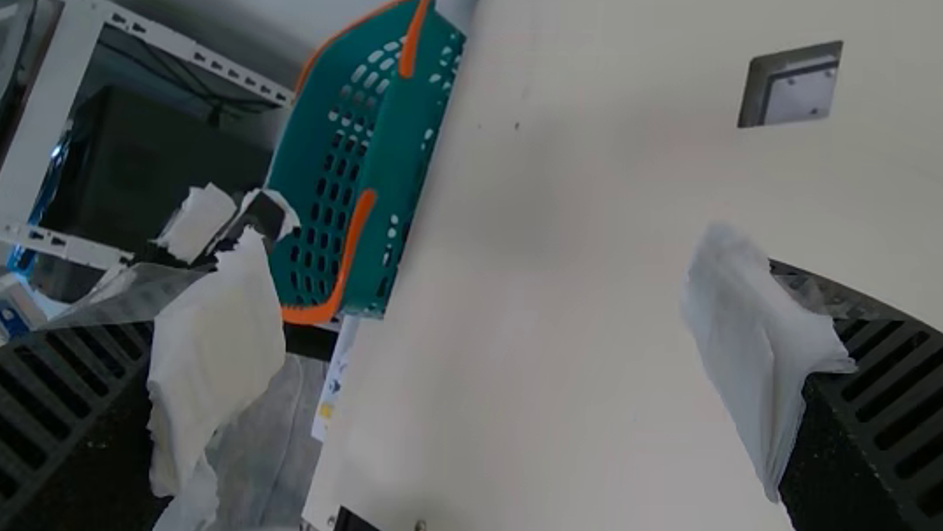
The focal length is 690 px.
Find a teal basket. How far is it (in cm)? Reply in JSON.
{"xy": [358, 219], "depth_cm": 66.6}
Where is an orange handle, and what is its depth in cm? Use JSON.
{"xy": [304, 316], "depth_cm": 71.9}
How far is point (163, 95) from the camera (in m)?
1.224
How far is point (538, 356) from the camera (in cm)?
52.4
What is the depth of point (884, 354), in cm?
8.5
